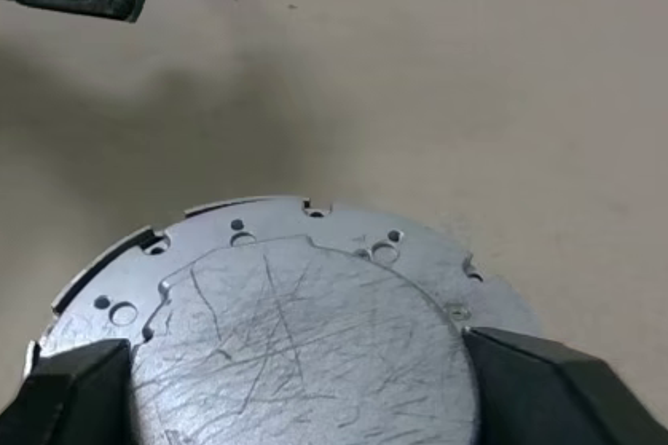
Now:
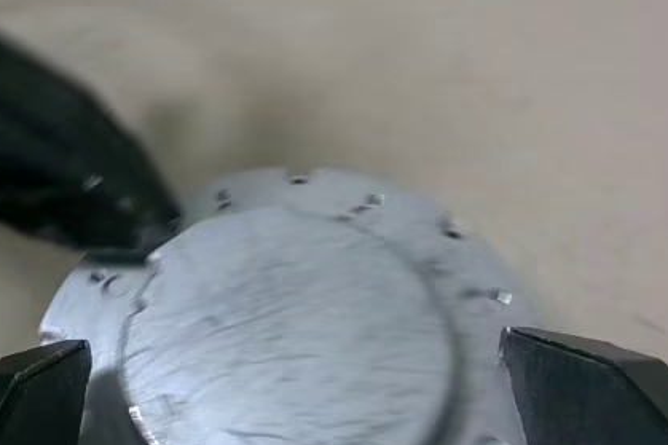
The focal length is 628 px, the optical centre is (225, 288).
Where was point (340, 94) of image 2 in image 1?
[430, 138]
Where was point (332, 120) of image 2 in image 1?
[412, 159]
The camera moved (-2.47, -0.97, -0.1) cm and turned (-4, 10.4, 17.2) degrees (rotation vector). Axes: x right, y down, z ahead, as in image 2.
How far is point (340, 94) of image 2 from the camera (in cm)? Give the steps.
In image 1: (430, 138)
Lens distortion: small
Corrected for the turn = (430, 138) rotated by (4, -10.4, -17.2) degrees = (256, 61)
Disparity in x = 256 − 340 = -84 px
Pixels from centre = 256 − 225 = 31 px
Depth = (focal length × move right − pixels from centre × move ahead) / disparity = (628 × (-2.47) − 31 × (-0.1)) / (-84) = (-1551.16 − (-3.1)) / (-84) = -1548.06 / (-84) = 18.4 cm
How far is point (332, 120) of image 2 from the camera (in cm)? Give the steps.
In image 1: (412, 159)
Lens distortion: small
Corrected for the turn = (412, 159) rotated by (4, -10.4, -17.2) degrees = (245, 85)
Disparity in x = 245 − 332 = -87 px
Pixels from centre = 245 − 225 = 20 px
Depth = (focal length × move right − pixels from centre × move ahead) / disparity = (628 × (-2.47) − 20 × (-0.1)) / (-87) = (-1551.16 − (-2)) / (-87) = -1549.16 / (-87) = 17.8 cm
